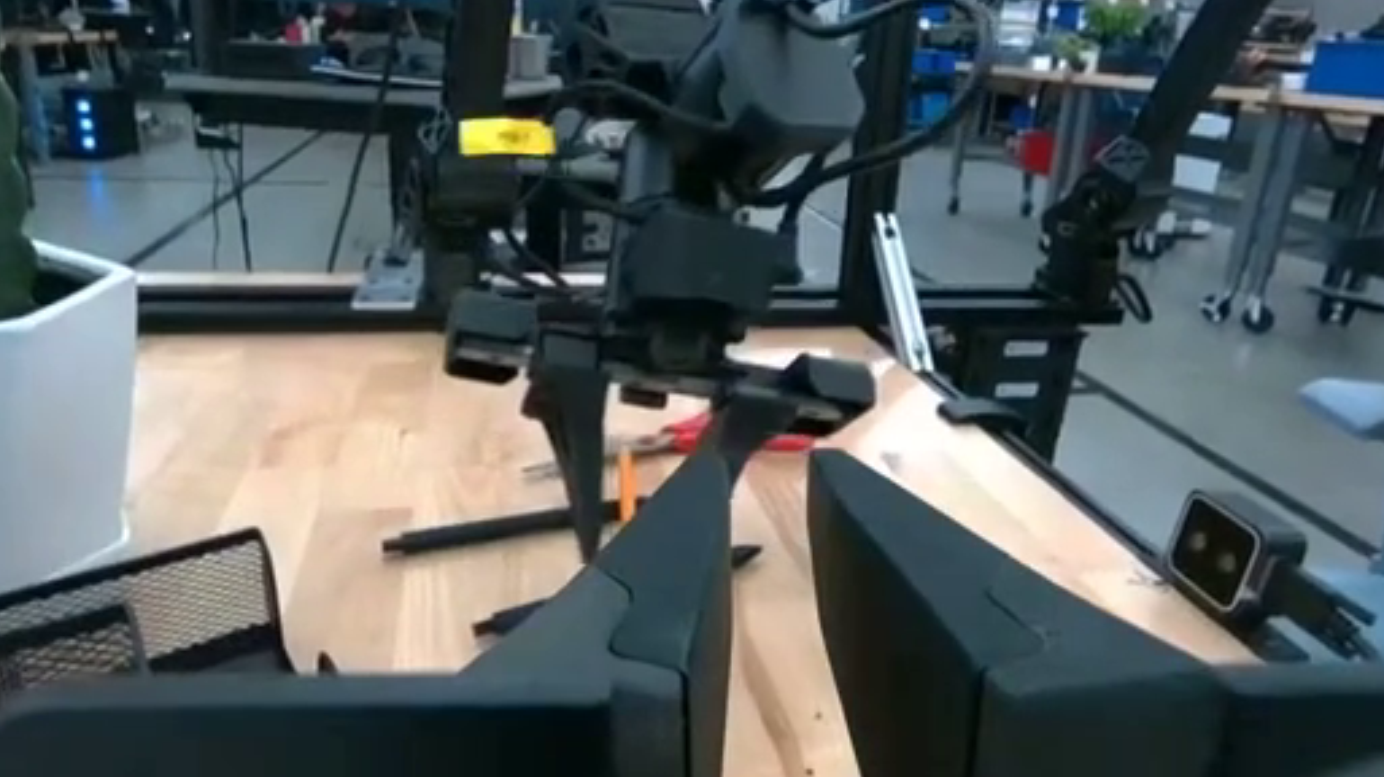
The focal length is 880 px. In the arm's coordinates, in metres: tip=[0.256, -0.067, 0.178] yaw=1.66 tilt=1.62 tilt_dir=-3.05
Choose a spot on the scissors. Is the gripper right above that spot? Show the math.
Scissors: pixel (659, 446)
Where the gripper would land: below the picture
Offset right in the picture ≈ -0.014 m
Offset up in the picture ≈ 0.395 m
Picture right, in the arm's axes = (cos(yaw), sin(yaw)) = (cos(1.66), sin(1.66)) = (-0.089, 0.996)
Picture up, in the arm's axes = (-sin(yaw), cos(yaw)) = (-0.996, -0.089)
Move = offset right × picture right + offset up × picture up = -0.014 × (-0.089, 0.996) + 0.395 × (-0.996, -0.089) = (-0.392, -0.049) m
Target = tip + move = (0.256, -0.067) + (-0.392, -0.049) = (-0.136, -0.116) m
Length of the move = √((-0.392)² + (-0.049)²) = 0.395 m
Lined up (within 0.02 m)? 0.395 ≥ 0.02, so no
